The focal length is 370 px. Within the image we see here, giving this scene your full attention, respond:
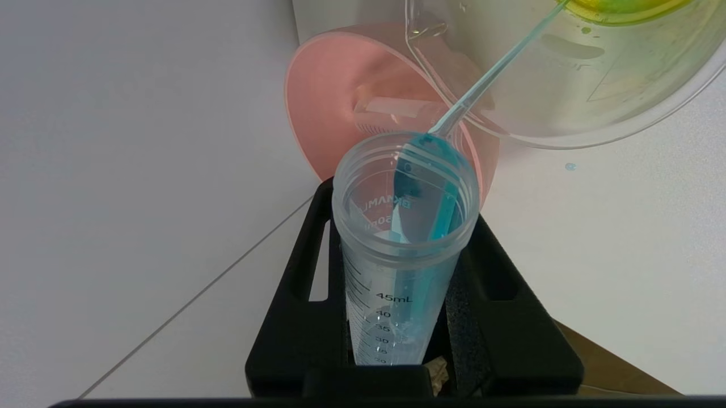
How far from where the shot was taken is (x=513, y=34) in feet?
0.68

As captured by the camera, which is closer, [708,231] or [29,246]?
[708,231]

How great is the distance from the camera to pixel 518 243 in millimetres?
312

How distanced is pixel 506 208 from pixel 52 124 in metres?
0.31

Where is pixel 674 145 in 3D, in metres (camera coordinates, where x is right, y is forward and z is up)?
(0.165, 0.190, 0.029)

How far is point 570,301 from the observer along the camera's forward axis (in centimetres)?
31.1

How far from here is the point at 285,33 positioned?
308 mm

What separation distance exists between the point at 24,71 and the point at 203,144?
0.387 ft

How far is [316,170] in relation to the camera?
28.7 centimetres

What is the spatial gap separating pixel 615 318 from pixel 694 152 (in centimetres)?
16.1

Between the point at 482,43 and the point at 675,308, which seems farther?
the point at 675,308

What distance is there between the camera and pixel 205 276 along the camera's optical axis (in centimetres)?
36.3

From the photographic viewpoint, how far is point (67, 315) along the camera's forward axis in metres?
0.27

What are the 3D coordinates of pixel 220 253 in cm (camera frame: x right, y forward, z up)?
(-13.9, 36.6, -5.2)

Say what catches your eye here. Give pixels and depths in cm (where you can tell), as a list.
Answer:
- blue drop [570, 166]: 23.5 cm
- beaker [567, 79]
- thin blue stream [498, 70]
- pink bowl [340, 102]: 27.8 cm

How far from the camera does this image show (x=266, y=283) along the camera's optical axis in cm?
45.5

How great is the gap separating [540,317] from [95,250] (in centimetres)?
29.5

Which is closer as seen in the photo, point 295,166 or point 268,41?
point 268,41
